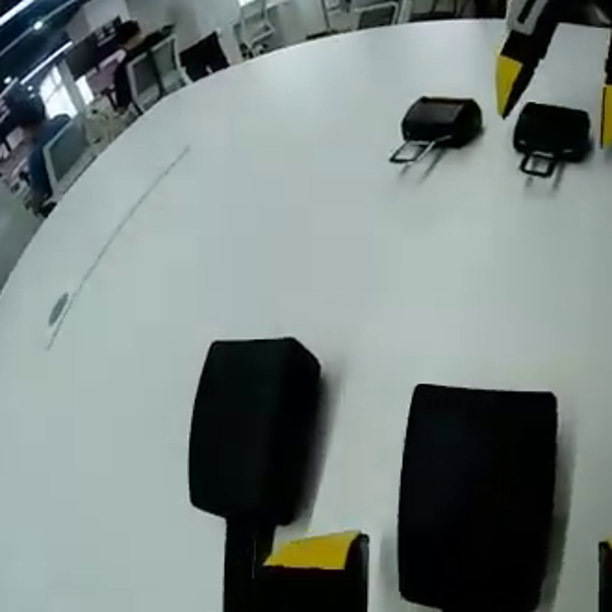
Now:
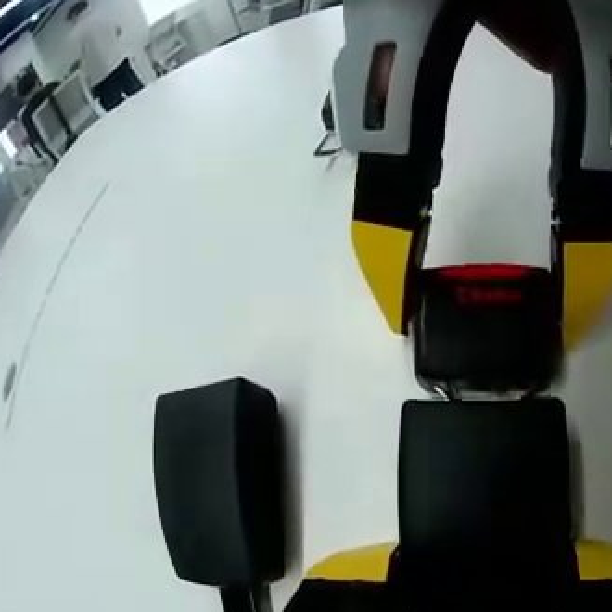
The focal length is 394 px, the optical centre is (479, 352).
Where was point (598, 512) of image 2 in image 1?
[594, 518]
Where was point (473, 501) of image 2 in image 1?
[481, 476]
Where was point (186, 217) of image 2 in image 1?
[261, 194]
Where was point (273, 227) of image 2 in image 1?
[342, 216]
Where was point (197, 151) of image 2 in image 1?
[278, 135]
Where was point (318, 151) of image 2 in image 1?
[393, 157]
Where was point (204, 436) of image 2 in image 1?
[249, 382]
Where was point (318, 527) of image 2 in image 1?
[333, 486]
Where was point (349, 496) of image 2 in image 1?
[369, 462]
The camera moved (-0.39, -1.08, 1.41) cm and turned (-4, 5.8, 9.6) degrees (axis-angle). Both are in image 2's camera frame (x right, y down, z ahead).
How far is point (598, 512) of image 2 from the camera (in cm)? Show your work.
Match in image 1: (594, 518)
Lens distortion: too large to triangulate
Depth by eye ≈ 12.5 cm
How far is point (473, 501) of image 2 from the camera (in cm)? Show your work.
Match in image 1: (481, 476)
Lens distortion: too large to triangulate
Depth by eye ≈ 10.1 cm
